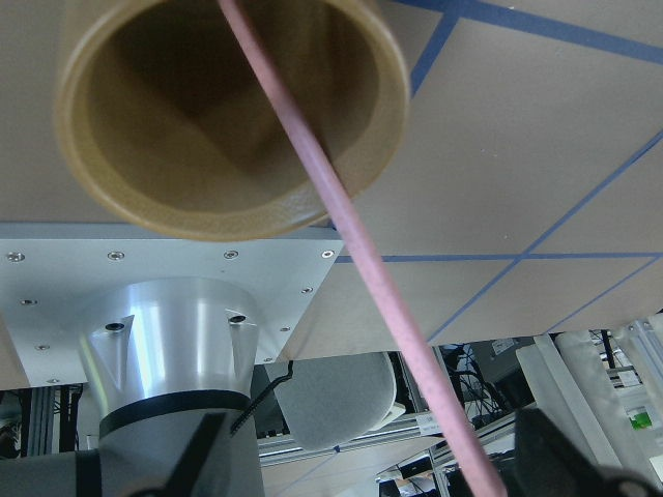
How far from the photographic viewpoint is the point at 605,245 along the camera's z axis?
545 millimetres

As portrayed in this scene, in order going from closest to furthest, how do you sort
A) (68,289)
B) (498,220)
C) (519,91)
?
1. (519,91)
2. (68,289)
3. (498,220)

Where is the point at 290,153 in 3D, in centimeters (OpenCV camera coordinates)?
(-1.5, -2.9, 15.4)

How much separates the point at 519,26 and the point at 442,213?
0.563 feet

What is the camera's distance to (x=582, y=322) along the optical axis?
31.30 inches

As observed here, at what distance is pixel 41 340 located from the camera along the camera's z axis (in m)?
0.408

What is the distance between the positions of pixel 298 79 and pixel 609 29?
8.78 inches

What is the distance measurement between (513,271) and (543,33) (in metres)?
0.324

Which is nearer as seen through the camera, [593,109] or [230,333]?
[593,109]

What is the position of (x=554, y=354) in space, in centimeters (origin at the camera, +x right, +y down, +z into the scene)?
(77.6, 39.1, 170.8)

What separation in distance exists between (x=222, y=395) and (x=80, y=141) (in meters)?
0.292

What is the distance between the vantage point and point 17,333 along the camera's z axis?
39.1 cm

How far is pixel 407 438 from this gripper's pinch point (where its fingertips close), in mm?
1215

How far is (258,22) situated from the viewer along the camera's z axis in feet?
0.540

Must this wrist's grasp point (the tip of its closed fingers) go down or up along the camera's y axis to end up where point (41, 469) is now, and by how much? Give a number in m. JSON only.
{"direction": "down", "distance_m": 0.084}

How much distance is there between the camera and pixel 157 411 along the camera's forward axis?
0.340m

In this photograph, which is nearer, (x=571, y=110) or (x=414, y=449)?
(x=571, y=110)

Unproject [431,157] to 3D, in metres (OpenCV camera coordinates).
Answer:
(0.066, -0.062, 0.339)

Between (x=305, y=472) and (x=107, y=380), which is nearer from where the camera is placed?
(x=107, y=380)

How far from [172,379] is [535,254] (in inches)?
15.15

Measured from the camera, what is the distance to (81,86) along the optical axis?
9.8 cm

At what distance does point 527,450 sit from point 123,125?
14.7 cm

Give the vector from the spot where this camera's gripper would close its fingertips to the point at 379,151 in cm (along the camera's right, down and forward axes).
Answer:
(0.1, -8.6, -2.9)

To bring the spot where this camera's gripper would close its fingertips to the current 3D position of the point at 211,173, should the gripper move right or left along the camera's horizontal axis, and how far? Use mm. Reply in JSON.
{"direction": "left", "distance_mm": 51}

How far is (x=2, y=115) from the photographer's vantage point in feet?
0.768

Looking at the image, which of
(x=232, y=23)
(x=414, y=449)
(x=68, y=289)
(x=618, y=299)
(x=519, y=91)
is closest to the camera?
(x=232, y=23)

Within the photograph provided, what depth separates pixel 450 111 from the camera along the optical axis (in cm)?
30.4
